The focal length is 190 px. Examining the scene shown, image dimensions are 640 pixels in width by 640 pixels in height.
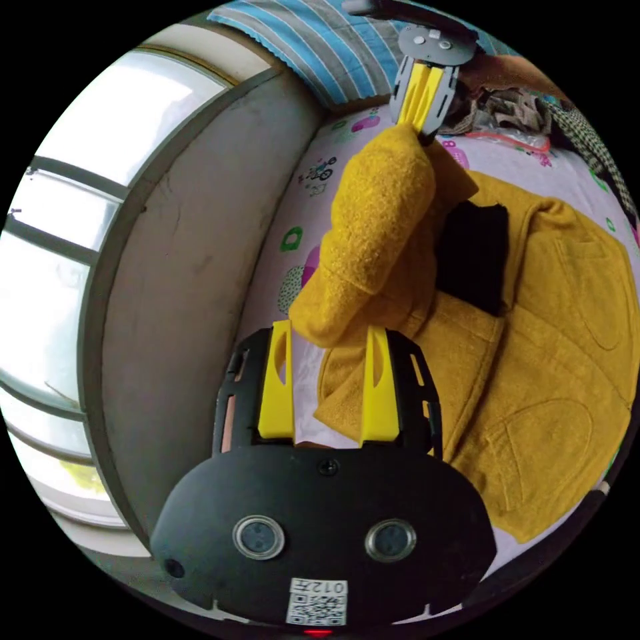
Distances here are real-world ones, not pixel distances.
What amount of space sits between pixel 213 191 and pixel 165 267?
0.294 meters

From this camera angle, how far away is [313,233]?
0.526m

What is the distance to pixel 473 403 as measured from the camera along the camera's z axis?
0.195 m

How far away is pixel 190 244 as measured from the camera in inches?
18.30

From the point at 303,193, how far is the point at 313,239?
0.876 feet

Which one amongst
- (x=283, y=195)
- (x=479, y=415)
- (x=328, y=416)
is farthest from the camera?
(x=283, y=195)

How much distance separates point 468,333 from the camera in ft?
0.695

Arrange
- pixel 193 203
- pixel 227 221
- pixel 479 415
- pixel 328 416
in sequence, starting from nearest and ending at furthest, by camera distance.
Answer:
pixel 479 415, pixel 328 416, pixel 193 203, pixel 227 221

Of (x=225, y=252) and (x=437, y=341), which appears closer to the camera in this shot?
(x=437, y=341)

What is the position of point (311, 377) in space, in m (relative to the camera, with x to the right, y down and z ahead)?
(-0.026, 0.121, 0.431)

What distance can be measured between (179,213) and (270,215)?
358mm

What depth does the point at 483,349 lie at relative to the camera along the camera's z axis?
19.6 cm

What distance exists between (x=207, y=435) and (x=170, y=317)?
1.621 ft

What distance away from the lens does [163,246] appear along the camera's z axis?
40.0 cm

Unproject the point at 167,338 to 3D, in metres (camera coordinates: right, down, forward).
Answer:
(-0.479, 0.038, 0.467)

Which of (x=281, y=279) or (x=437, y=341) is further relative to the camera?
(x=281, y=279)

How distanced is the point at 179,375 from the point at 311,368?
0.462 m

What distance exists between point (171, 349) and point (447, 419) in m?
0.714

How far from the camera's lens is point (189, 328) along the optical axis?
52.2 centimetres

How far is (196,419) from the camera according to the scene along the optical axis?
571 mm

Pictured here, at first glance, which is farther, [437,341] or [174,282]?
[174,282]

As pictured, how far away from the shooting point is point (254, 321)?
60.6 cm

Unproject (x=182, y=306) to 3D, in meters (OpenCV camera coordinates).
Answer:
(-0.436, -0.062, 0.491)
